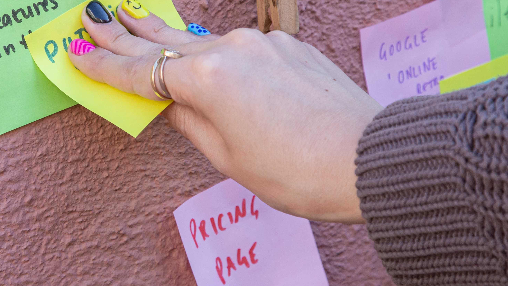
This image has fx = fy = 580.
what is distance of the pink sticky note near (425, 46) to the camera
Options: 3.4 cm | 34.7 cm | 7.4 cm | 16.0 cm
34.7 cm
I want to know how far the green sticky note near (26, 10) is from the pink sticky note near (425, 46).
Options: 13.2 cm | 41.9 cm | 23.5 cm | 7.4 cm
23.5 cm
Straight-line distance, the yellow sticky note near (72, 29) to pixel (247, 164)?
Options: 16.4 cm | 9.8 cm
9.8 cm
